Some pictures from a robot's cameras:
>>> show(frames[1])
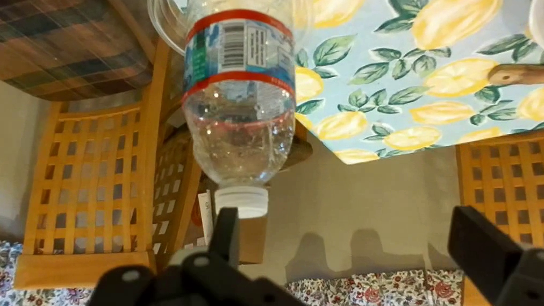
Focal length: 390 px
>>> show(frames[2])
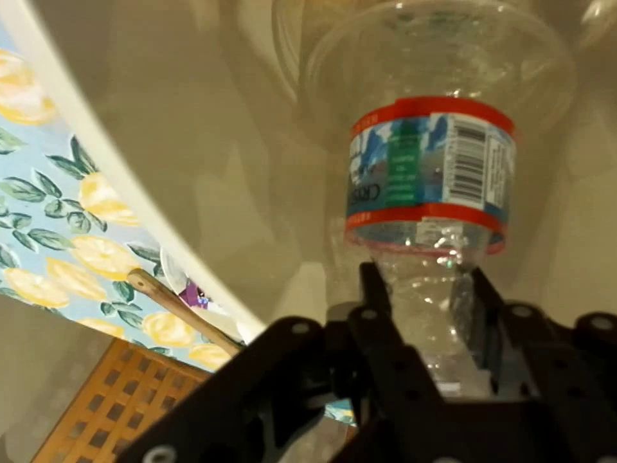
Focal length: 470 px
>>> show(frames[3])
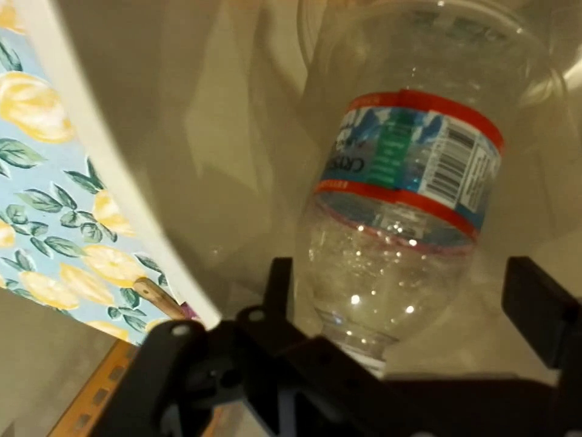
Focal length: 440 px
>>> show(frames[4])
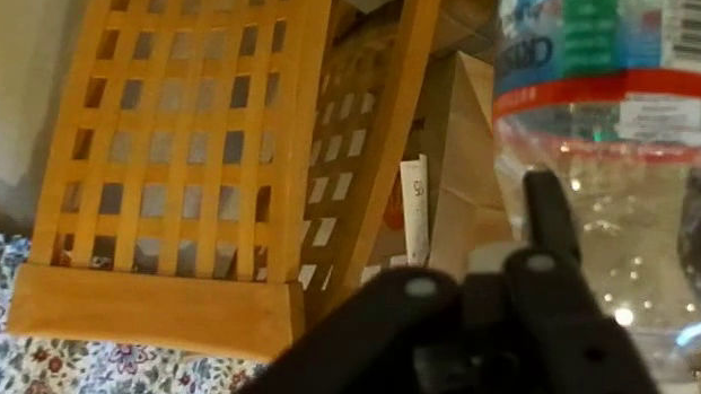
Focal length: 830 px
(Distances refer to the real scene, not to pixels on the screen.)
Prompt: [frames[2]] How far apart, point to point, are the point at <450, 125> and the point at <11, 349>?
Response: About 1564mm

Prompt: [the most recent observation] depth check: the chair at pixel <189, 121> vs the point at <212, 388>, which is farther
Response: The point at <212, 388>

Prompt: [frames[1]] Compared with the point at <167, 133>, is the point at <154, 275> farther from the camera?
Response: No

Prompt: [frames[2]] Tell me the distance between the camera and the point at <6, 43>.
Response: About 368mm

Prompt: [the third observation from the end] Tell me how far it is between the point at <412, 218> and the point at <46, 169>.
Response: About 420mm

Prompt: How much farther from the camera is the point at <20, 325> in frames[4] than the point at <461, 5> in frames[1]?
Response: 736mm

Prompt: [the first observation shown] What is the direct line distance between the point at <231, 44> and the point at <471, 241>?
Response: About 144mm

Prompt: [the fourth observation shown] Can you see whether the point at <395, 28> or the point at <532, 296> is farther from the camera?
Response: The point at <395, 28>

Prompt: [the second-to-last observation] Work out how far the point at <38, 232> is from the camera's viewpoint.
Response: About 536mm

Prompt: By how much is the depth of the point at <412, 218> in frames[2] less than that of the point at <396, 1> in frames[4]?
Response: 1045mm

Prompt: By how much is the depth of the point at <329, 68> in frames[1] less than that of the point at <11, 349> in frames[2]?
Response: 928mm

